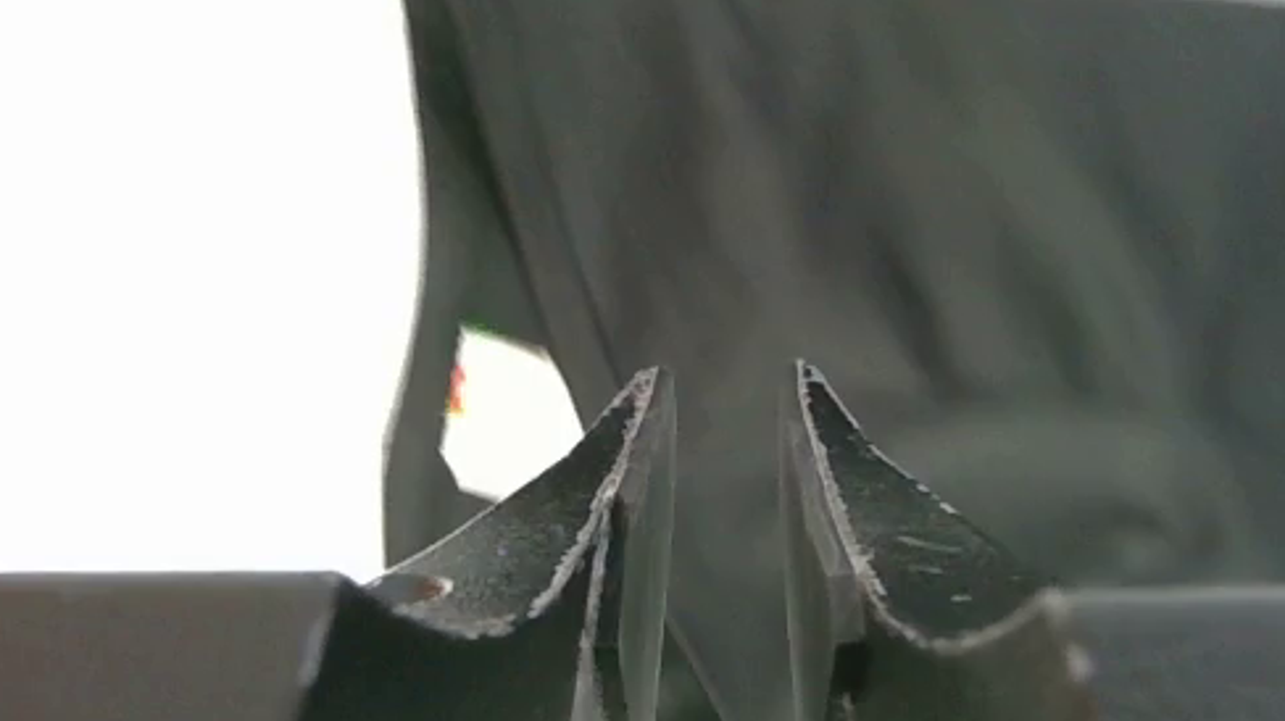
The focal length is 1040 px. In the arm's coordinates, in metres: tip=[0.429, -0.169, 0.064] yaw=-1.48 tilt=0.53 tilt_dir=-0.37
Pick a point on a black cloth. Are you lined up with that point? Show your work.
Black cloth: pixel (1178, 274)
Where the gripper would land: (654, 254)
Offset right in the picture: about 0.117 m
Offset up in the picture: about -0.017 m
Picture right, in the arm's axes = (cos(yaw), sin(yaw)) = (cos(-1.48), sin(-1.48)) = (0.091, -0.996)
Picture up, in the arm's axes = (-sin(yaw), cos(yaw)) = (0.996, 0.091)
Move = offset right * picture right + offset up * picture up = 0.117 * (0.091, -0.996) + (-0.017) * (0.996, 0.091) = (-0.006, -0.118) m
New position = tip + move = (0.429, -0.169) + (-0.006, -0.118) = (0.423, -0.287) m
Length of the move = sqrt((-0.006)^2 + (-0.118)^2) = 0.118 m
Lined up (within 0.02 m)? 0.118 >= 0.02, so no
